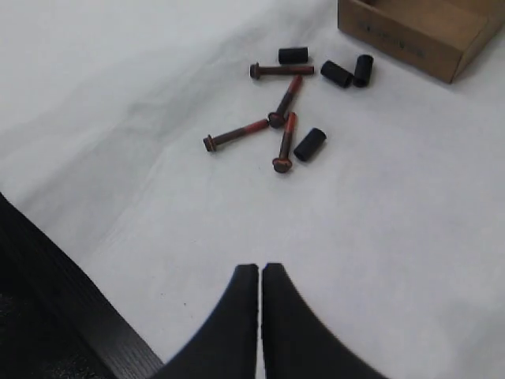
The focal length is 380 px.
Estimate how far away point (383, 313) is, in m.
0.29
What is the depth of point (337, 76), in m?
0.37
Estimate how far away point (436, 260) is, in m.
0.30
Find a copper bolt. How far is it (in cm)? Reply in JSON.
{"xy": [256, 70], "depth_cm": 38.9}
